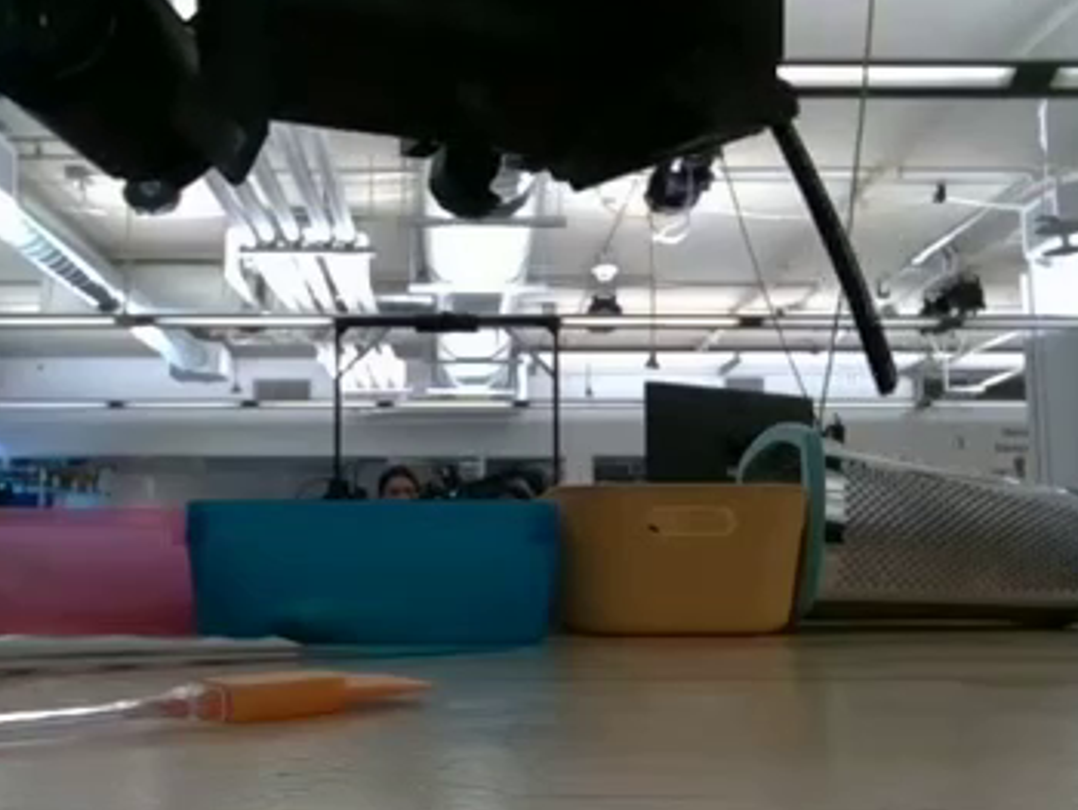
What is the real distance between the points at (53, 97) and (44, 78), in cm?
0.5
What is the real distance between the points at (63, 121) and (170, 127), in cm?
3.4
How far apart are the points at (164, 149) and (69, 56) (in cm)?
5.0
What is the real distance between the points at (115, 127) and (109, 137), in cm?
0.6
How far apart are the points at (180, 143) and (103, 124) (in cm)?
3.0
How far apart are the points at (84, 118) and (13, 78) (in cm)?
2.4
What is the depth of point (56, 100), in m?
0.30
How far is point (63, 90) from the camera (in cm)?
29.4
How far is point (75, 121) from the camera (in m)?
0.31
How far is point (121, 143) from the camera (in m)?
0.33
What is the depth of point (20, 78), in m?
0.29
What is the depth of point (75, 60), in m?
0.29
